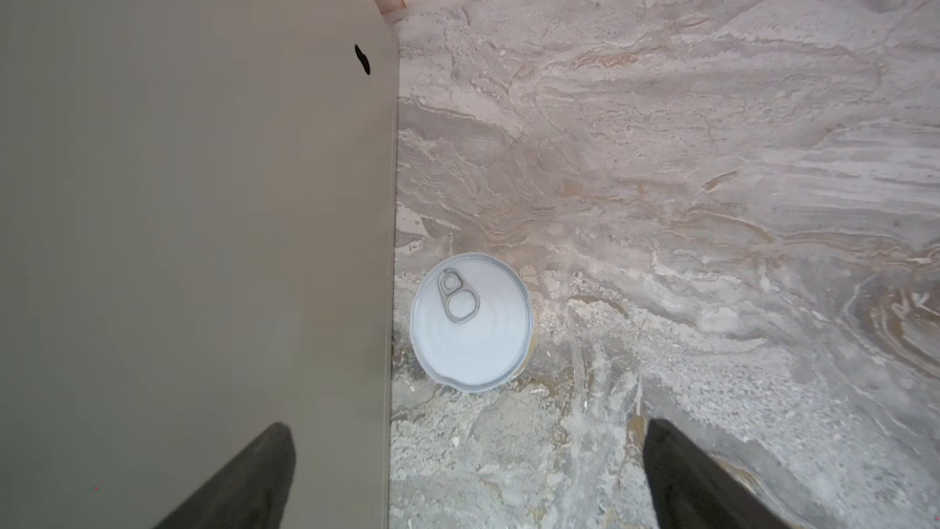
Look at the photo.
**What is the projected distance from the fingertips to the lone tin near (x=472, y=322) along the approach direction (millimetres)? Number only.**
108

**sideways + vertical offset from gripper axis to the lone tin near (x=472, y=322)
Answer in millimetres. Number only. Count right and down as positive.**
[7, 50]

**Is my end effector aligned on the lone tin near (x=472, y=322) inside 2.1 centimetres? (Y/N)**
N

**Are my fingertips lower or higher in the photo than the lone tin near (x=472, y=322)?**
lower

